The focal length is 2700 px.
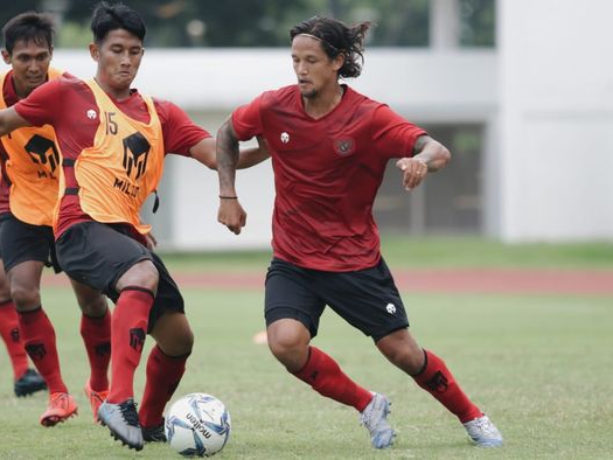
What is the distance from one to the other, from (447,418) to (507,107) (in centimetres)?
5212

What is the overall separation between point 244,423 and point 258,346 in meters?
11.6

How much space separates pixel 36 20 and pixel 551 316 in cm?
1990

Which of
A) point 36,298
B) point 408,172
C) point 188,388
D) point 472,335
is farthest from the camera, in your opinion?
point 472,335

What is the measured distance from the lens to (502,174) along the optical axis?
231ft

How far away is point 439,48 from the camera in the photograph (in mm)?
78179

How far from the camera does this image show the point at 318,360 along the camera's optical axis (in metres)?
14.9

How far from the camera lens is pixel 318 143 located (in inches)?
585

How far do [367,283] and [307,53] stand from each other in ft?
4.31

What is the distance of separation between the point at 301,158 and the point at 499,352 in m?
12.7

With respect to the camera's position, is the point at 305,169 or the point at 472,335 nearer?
the point at 305,169

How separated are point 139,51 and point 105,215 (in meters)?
1.04

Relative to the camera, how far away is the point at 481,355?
2670cm

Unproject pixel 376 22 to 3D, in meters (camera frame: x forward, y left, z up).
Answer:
(15.94, -0.41, 1.22)

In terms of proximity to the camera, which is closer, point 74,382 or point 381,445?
point 381,445

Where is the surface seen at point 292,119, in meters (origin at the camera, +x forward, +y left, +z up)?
(14.96, 0.08, 0.61)

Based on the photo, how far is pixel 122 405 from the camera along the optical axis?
45.2ft

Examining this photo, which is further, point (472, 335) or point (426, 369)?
point (472, 335)

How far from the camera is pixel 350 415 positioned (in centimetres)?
1845

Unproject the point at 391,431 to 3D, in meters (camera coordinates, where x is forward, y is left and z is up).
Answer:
(15.13, -0.48, -1.13)

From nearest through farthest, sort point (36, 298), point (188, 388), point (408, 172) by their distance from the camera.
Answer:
point (408, 172), point (36, 298), point (188, 388)

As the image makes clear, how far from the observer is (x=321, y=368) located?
14875mm

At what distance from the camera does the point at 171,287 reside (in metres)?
15.3
